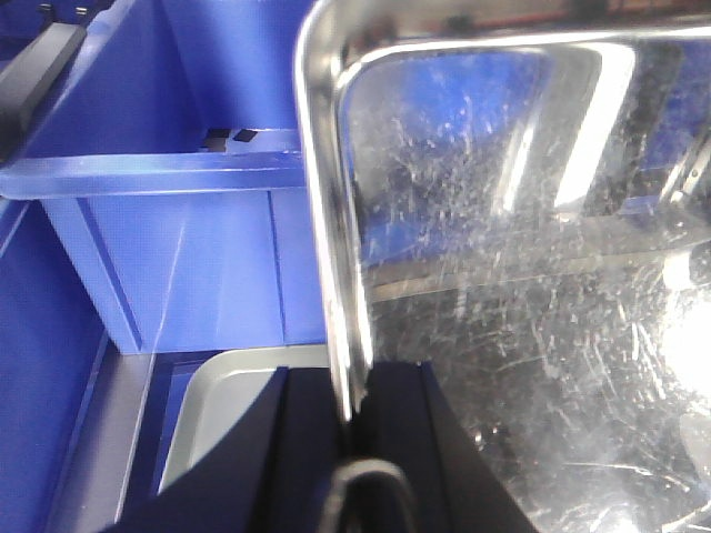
Which is the more faraway one, the scratched silver tray at column 534, row 278 or the blue bin at column 167, row 245?

The blue bin

Pixel column 96, row 40 closer than 0.29 metres to the lens?

No

Let me know the depth of pixel column 394, row 207.

0.160 metres

